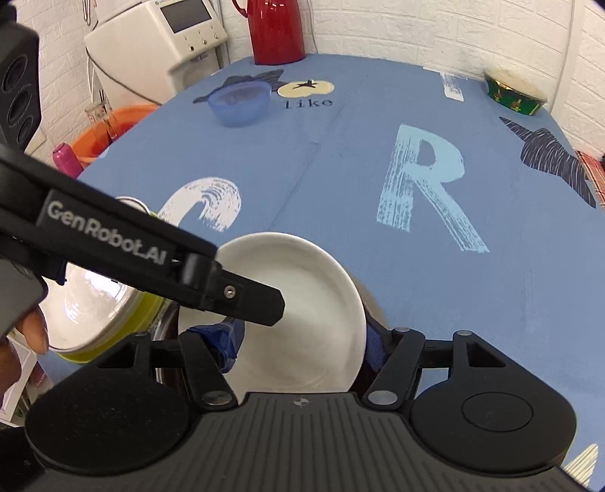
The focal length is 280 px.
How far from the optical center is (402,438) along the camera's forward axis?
0.044 metres

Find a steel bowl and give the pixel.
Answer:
[374, 302]

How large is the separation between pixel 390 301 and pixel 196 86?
0.652m

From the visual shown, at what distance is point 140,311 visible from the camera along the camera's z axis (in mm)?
198

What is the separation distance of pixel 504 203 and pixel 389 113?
228 mm

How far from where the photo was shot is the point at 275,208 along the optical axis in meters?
0.285

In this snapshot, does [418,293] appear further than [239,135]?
No

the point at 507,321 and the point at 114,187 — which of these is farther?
the point at 114,187

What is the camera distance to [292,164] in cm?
32.7

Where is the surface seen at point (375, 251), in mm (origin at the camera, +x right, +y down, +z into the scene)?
(64, 4, 242)

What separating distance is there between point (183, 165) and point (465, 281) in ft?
1.197

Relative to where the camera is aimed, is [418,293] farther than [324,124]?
No

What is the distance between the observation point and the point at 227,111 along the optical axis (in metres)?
0.375

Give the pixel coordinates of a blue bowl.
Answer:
[239,100]

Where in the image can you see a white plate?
(94,310)

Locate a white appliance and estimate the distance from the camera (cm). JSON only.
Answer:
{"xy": [163, 38], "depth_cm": 51.4}

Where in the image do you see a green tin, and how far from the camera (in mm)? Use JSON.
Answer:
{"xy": [514, 92], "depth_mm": 382}

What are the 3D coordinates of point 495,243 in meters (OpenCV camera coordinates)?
(0.192, -0.003, 0.232)

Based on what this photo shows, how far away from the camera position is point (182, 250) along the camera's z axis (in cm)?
7.9

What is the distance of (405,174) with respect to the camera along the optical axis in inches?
11.81

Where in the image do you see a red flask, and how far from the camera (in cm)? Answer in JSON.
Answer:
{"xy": [278, 30], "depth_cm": 54.7}

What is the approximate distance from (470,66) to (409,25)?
185 mm

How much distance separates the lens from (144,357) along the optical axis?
0.069 meters
